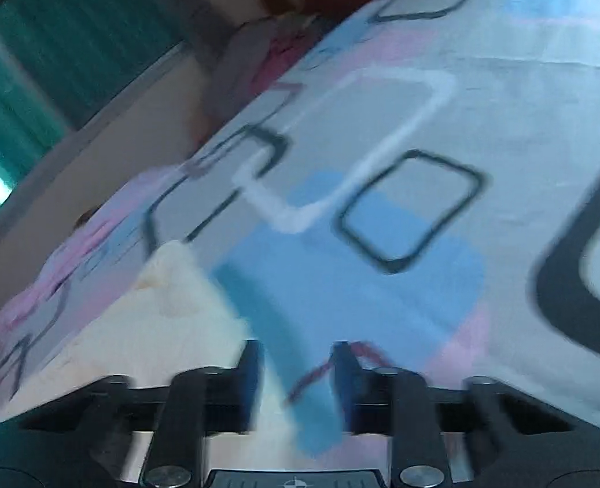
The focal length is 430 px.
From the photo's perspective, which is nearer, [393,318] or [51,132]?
[393,318]

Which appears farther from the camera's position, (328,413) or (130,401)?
(328,413)

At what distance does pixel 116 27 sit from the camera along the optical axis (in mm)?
1767

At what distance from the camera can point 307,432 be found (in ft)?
0.705

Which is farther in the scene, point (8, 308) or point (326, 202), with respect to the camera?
point (8, 308)

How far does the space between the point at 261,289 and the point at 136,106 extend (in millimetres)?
1859

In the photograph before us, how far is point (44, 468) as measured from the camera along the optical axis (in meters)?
0.052

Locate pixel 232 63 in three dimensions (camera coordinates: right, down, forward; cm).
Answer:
(-27.8, -74.7, 166.3)

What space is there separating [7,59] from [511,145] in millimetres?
2164

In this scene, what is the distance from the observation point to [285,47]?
1442 millimetres

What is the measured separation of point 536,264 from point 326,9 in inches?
64.30

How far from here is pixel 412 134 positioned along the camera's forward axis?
1.205 feet

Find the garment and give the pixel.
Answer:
(180,305)

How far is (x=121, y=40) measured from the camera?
179.9cm

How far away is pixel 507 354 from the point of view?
0.593ft

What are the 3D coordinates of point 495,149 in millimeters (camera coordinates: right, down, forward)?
(143, -70, 289)

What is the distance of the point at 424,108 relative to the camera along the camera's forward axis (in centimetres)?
38.5

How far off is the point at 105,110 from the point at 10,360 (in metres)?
1.541
